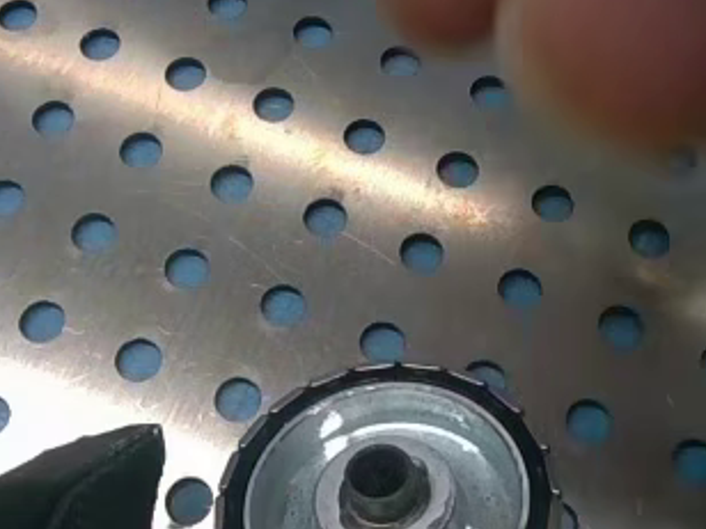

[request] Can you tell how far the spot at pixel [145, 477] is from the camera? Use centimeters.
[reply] 9.3
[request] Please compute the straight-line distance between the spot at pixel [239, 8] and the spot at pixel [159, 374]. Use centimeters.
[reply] 7.2
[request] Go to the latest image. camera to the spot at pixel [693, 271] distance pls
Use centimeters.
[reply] 13.3
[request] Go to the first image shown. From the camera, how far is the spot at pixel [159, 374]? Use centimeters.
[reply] 12.9
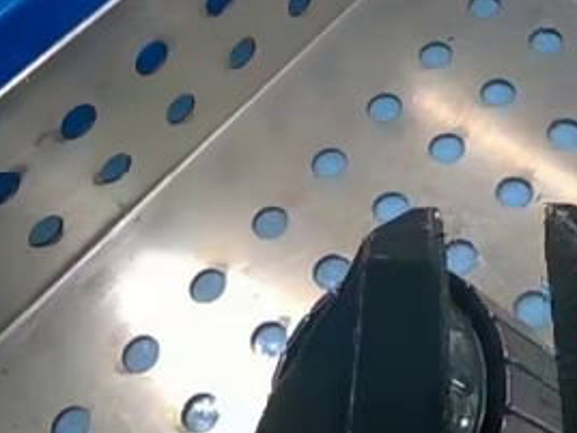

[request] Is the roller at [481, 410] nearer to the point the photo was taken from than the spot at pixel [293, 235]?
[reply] yes
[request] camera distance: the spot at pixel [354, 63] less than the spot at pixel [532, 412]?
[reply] no
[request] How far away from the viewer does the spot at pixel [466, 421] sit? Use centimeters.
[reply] 8.9
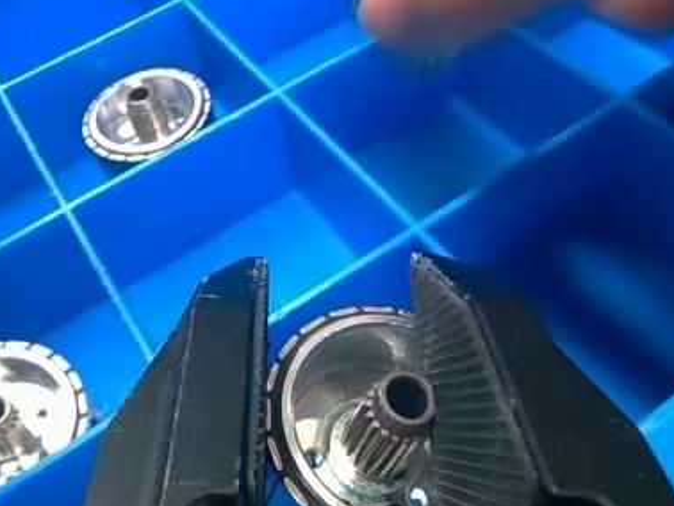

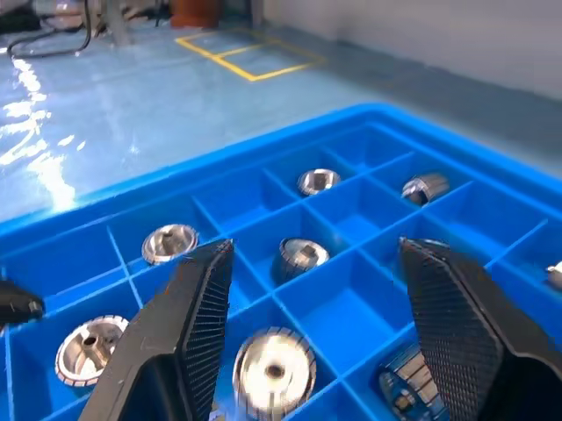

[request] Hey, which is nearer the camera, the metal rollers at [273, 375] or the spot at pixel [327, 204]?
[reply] metal rollers at [273, 375]
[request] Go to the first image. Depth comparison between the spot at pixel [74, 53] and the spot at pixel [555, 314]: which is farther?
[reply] spot at pixel [74, 53]
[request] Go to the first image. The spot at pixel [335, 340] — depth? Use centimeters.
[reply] 13.1
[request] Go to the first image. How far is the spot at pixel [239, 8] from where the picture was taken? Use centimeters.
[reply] 16.7
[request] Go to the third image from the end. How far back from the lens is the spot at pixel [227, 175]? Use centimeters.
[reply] 16.8
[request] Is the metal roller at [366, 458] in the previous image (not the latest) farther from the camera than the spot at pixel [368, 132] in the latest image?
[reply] no
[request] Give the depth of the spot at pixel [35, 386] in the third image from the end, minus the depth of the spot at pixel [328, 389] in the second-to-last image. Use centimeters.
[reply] 4.9
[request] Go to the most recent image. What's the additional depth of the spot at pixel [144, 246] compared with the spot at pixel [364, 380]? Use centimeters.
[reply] 3.9
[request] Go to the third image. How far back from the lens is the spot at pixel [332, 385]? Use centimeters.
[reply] 11.0
